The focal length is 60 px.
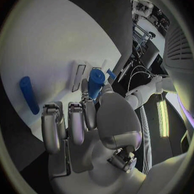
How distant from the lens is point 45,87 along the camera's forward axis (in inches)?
2.67

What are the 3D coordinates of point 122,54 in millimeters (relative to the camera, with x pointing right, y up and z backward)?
(135, 184, -263)

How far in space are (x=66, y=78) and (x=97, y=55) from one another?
8.2cm

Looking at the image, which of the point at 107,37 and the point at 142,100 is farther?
the point at 142,100

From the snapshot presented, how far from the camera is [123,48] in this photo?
0.222 metres

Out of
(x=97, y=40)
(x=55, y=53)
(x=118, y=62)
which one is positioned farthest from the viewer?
(x=118, y=62)

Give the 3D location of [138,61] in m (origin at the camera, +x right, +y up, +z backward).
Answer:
(0.500, 0.350, -0.541)

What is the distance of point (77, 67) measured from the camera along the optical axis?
89 mm

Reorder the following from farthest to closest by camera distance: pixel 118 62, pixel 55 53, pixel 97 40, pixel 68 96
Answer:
pixel 118 62, pixel 68 96, pixel 97 40, pixel 55 53

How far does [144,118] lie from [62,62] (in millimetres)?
3185

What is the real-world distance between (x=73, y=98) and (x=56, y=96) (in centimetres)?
6.4

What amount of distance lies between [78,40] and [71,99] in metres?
0.122

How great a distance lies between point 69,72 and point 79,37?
5.1 centimetres

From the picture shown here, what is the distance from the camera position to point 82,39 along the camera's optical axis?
70 millimetres

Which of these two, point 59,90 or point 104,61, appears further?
point 104,61

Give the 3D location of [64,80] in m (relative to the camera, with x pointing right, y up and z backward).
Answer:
(-0.060, 0.025, -0.094)

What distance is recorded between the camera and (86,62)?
0.362 ft

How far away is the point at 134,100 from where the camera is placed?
303mm

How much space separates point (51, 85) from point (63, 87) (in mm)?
27

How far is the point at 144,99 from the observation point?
1.033ft

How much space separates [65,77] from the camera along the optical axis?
92mm

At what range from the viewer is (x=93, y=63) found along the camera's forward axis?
0.427 ft

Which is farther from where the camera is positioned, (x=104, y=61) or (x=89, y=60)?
(x=104, y=61)
